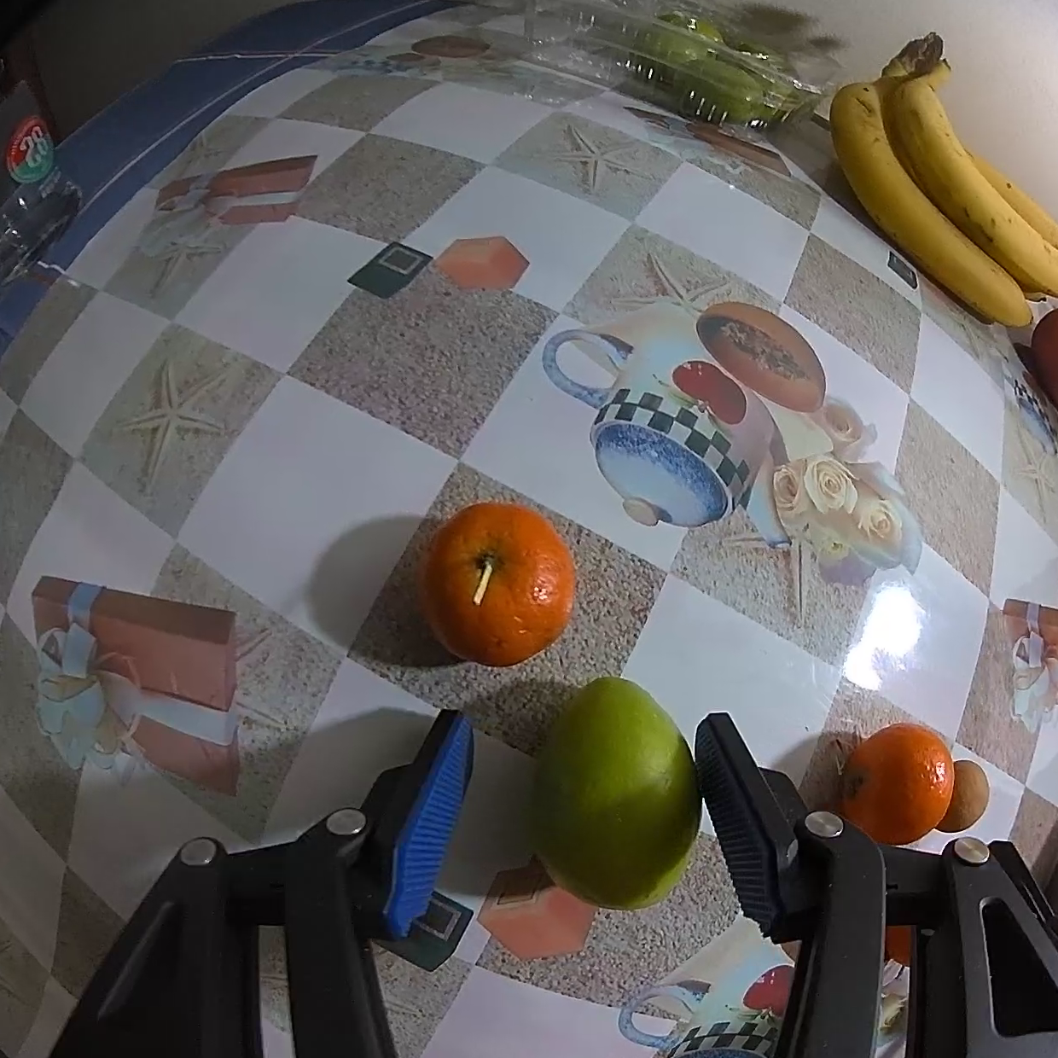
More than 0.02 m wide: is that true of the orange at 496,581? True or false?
true

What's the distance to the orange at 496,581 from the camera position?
~10.7 cm

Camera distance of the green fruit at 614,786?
~9.8 cm

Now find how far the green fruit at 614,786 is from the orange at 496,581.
~4.8 cm

